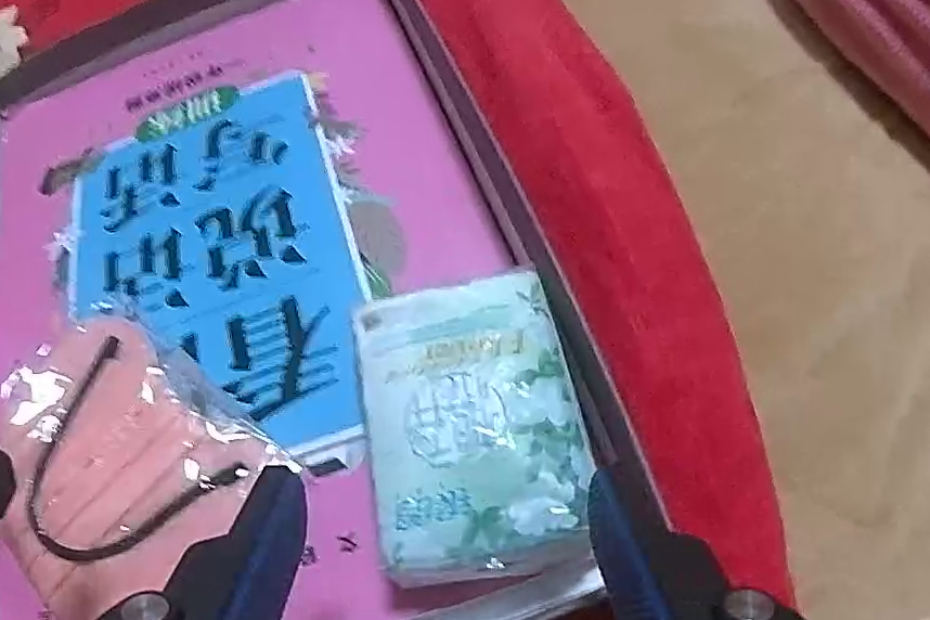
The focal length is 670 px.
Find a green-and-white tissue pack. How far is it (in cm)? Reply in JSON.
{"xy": [479, 456], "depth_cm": 15.4}
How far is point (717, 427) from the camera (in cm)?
17.6
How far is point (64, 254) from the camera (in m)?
0.24
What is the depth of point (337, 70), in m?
0.27
